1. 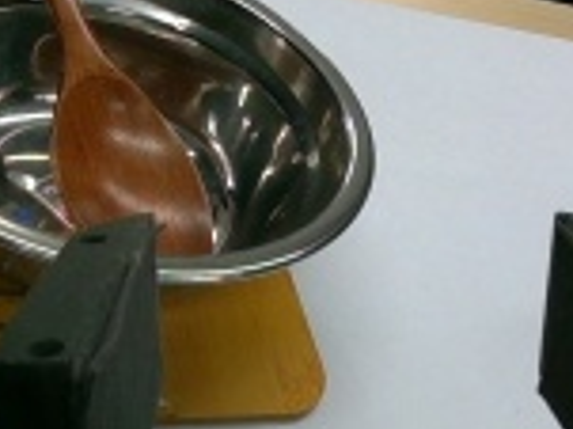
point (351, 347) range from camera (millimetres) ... 242
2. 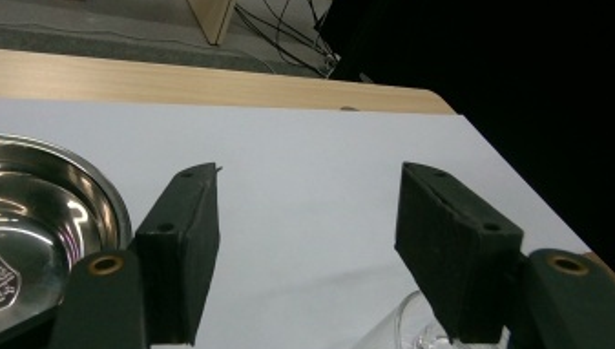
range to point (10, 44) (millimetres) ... 1247
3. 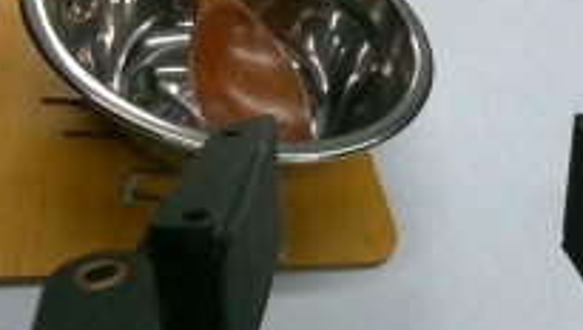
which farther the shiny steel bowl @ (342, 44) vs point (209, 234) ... shiny steel bowl @ (342, 44)
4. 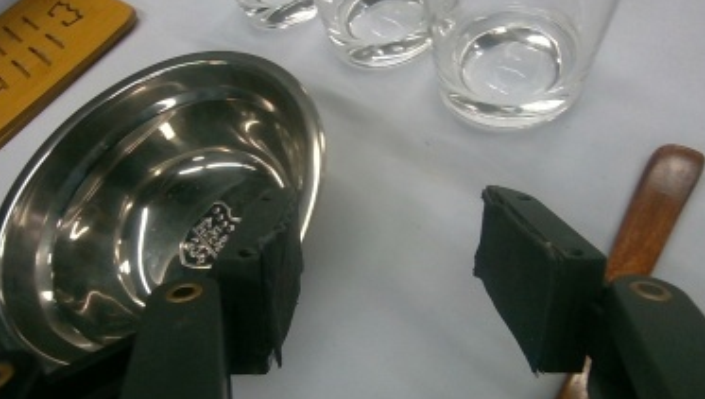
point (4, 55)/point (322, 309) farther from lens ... point (4, 55)
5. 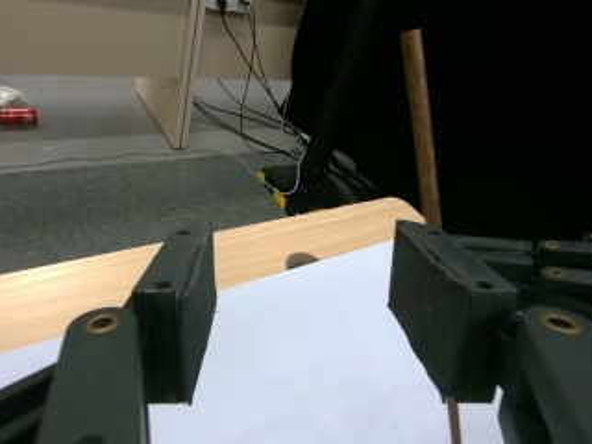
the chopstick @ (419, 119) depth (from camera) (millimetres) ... 167
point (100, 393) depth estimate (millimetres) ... 51
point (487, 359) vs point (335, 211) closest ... point (487, 359)
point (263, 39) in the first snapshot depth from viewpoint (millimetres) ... 258
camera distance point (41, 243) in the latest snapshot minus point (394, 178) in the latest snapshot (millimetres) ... -311
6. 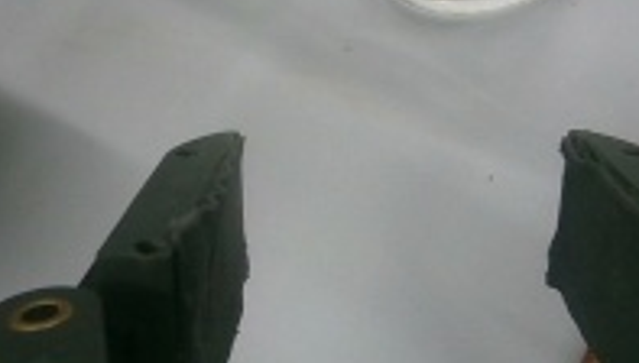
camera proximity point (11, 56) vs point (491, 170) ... point (491, 170)
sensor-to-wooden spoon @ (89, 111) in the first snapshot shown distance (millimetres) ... 226
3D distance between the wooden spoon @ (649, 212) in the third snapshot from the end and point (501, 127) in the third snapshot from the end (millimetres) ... 63
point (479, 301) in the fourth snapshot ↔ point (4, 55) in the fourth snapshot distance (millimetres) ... 368
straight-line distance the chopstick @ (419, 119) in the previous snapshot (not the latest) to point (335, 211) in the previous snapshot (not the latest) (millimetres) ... 412
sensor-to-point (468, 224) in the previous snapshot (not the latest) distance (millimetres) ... 1294
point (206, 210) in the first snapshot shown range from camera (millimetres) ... 230
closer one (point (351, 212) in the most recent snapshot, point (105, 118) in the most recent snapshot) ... point (351, 212) in the most recent snapshot
